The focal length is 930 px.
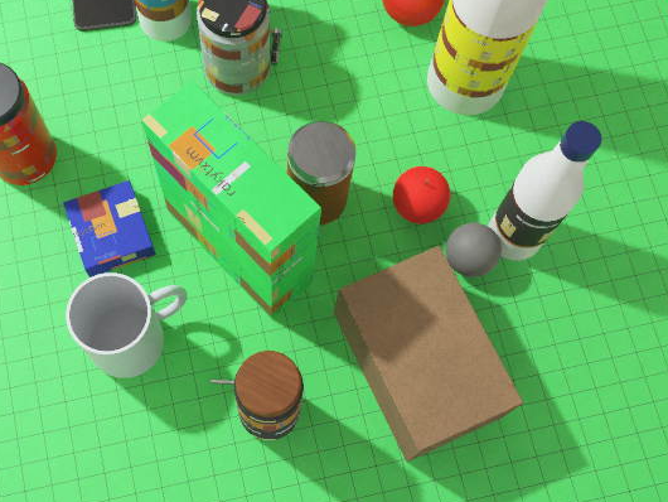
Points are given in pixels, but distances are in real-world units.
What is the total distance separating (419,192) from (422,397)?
8.73 inches

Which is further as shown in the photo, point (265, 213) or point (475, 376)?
point (475, 376)

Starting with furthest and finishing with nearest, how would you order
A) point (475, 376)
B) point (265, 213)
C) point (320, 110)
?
point (320, 110), point (475, 376), point (265, 213)

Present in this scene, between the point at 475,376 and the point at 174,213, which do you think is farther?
the point at 174,213

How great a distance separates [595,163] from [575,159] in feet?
0.849

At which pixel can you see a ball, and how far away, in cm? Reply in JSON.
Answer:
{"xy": [473, 250], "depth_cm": 94.8}

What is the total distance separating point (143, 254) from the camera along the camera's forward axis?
0.965 metres

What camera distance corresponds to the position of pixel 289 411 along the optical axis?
2.648 ft

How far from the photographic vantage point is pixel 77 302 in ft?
2.842

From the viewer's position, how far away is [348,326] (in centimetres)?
92.3

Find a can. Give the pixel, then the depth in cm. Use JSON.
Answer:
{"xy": [323, 165], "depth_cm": 89.4}

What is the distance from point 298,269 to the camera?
0.887 m

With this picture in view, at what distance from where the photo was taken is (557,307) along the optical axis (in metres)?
0.991

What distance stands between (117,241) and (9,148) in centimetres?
14.2

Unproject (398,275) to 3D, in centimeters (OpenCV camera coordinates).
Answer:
(6.2, 2.4, 90.1)

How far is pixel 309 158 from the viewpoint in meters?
0.896

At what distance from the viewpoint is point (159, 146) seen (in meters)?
0.818

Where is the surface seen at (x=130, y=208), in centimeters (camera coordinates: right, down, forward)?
(-21.4, -4.5, 96.8)

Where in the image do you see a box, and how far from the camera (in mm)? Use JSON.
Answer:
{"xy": [233, 198], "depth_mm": 781}

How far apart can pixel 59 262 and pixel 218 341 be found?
0.191 meters
